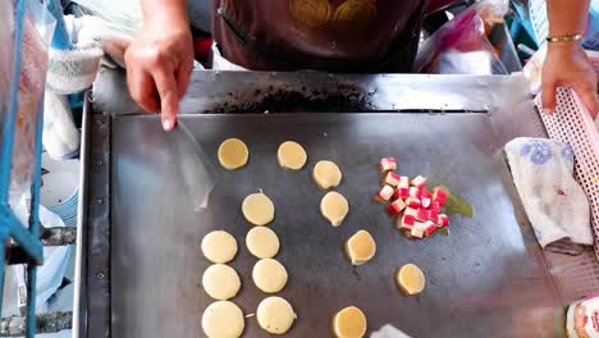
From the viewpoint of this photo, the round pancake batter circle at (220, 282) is 116 cm away.
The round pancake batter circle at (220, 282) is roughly 5 cm across.
